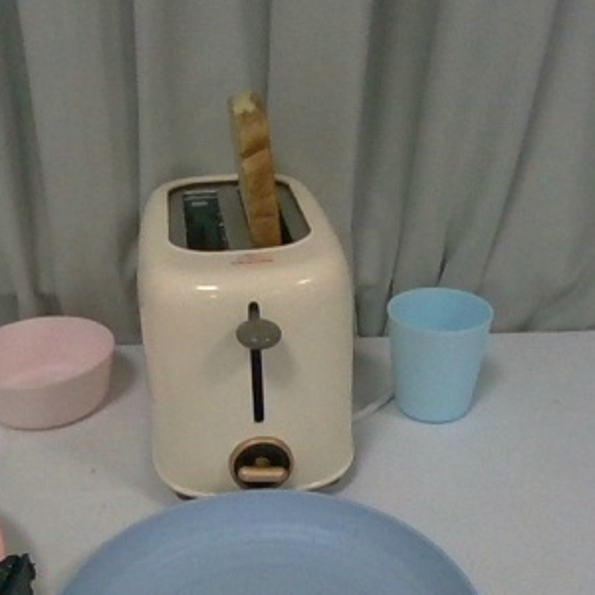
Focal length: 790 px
Measure longest side of the blue cup. Measured end to end, the blue cup is approximately 10.8 cm.
If I drew a straight line from the cream toaster at (246,324) to the blue cup at (431,391), how long would it be? The cream toaster at (246,324) and the blue cup at (431,391) sit about 21.0 cm from each other.
need width of the blue cup Width-wise, the blue cup comes in at 6.7 cm.
